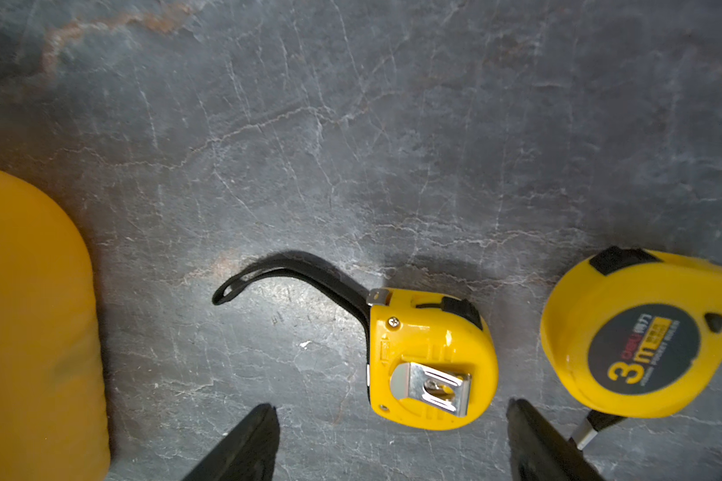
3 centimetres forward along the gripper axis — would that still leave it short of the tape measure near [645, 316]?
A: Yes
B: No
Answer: B: No
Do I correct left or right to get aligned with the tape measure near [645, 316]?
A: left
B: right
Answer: B: right
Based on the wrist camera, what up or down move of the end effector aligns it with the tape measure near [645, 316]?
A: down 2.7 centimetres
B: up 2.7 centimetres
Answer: B: up 2.7 centimetres
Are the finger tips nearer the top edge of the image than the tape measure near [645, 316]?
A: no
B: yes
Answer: A: no
